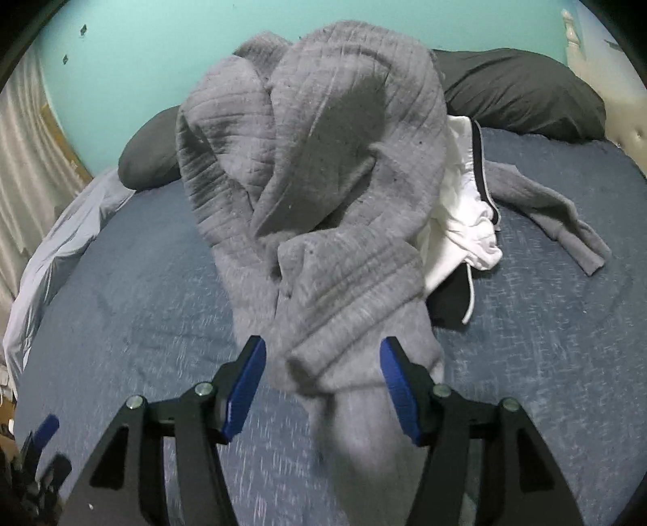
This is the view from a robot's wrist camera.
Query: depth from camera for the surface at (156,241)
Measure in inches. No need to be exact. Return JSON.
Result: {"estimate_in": 19}
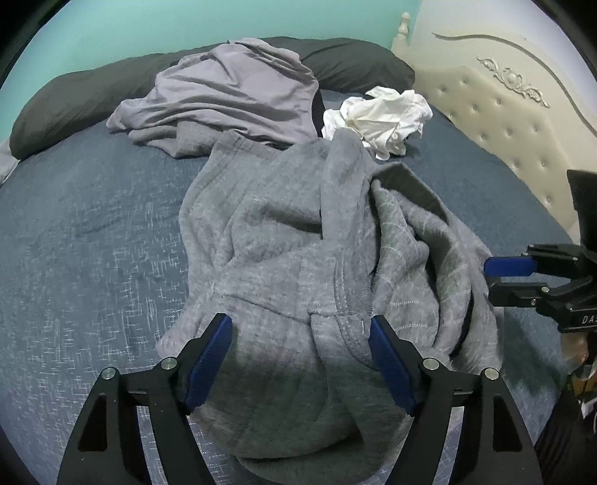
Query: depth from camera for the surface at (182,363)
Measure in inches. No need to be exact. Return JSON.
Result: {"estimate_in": 3}
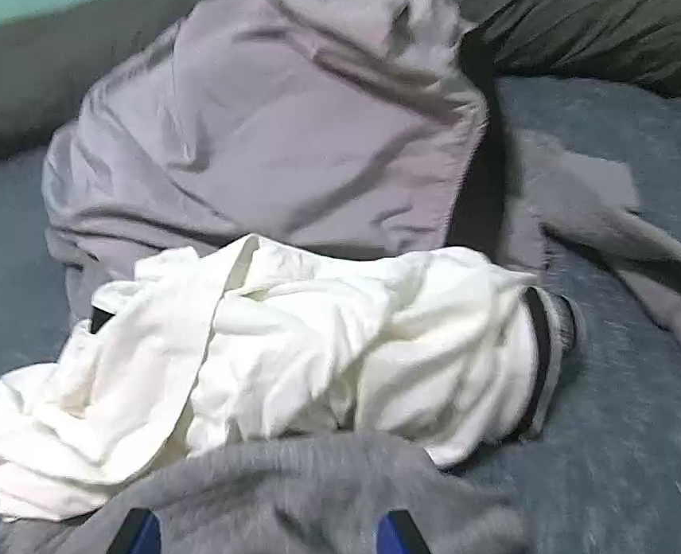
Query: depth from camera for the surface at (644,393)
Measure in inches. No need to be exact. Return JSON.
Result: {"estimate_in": 11}
